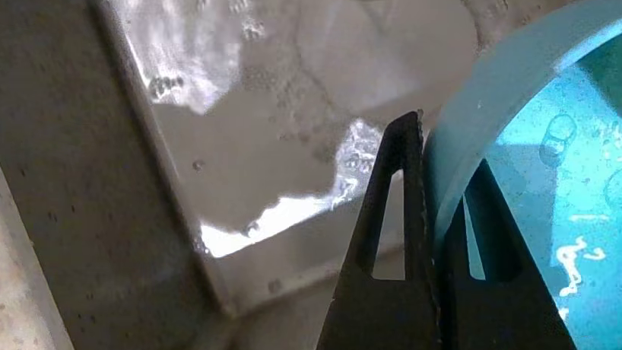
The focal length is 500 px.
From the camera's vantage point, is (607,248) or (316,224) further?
(316,224)

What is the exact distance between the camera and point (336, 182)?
0.433 m

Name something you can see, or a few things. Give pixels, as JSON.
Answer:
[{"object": "wall", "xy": [438, 154]}]

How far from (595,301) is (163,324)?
0.250 metres

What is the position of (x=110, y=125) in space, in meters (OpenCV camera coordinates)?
(-0.139, -0.036, 0.367)

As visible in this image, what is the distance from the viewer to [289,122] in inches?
17.07

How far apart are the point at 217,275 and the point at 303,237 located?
76mm

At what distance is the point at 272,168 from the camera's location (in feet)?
1.413

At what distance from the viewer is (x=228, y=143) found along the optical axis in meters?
0.430

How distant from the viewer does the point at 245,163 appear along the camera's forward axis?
43.0cm

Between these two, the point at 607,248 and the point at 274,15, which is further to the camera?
the point at 274,15

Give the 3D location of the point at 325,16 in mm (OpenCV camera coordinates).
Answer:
(14, -142, 439)

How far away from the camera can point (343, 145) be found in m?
0.435

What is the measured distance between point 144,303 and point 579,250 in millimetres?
242

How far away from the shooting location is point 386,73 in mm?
439

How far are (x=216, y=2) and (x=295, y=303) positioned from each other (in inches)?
10.43

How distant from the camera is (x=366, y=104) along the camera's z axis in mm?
437

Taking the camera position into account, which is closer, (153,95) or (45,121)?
(45,121)
